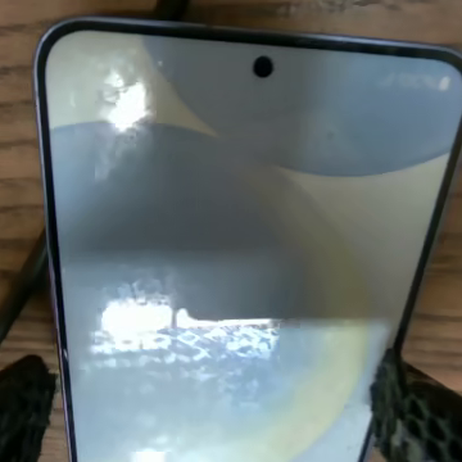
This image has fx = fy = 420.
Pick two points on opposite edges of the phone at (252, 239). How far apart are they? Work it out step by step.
Physical size ≈ 7.6 cm
Endpoints: (48, 239), (433, 239)
Apparent size = 433 - 48 = 385 px
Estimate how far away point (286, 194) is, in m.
0.08
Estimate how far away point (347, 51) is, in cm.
6.8
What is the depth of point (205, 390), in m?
0.10
